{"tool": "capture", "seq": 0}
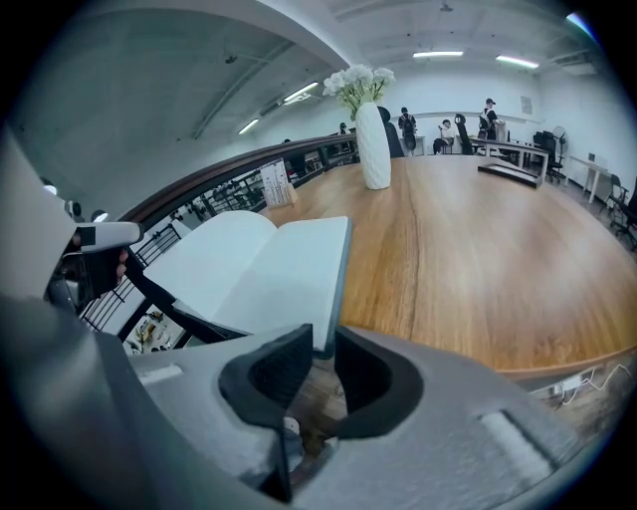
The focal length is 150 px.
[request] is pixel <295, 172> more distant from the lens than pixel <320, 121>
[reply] Nope
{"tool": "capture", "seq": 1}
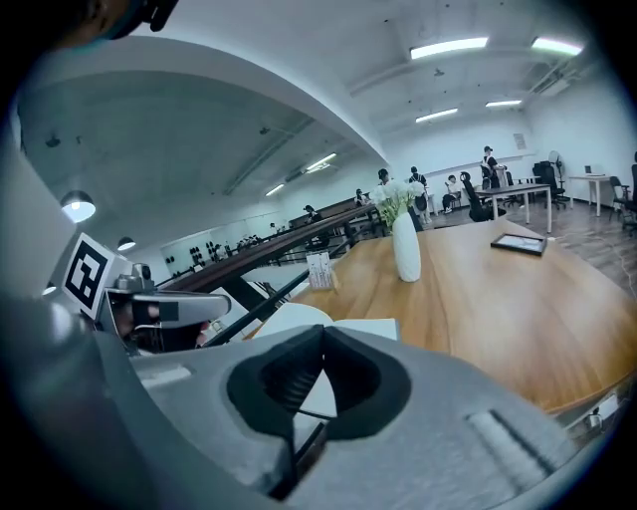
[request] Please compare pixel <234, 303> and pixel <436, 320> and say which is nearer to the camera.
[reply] The nearer to the camera, of pixel <234, 303> and pixel <436, 320>, is pixel <436, 320>.
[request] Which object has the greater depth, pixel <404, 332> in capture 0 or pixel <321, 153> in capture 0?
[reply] As for pixel <404, 332> in capture 0 and pixel <321, 153> in capture 0, the farther away is pixel <321, 153> in capture 0.
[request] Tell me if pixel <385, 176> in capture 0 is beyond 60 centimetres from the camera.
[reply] Nope
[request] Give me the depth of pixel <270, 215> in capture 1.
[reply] Pixel <270, 215> in capture 1 is at a depth of 560.3 centimetres.
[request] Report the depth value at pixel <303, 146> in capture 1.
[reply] Along the camera's viewing axis, pixel <303, 146> in capture 1 is 413.9 centimetres out.
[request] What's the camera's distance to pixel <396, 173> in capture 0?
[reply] Seen from the camera, pixel <396, 173> in capture 0 lies at a depth of 44.2 centimetres.
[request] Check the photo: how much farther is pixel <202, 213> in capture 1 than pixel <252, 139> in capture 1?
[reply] With pixel <252, 139> in capture 1 set to zero depth, pixel <202, 213> in capture 1 sits at 154.8 centimetres.
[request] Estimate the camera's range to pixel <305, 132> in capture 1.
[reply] Measured from the camera, pixel <305, 132> in capture 1 is 345.9 centimetres away.
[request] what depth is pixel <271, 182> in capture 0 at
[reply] The distance between the camera and pixel <271, 182> in capture 0 comes out to 45.6 centimetres.
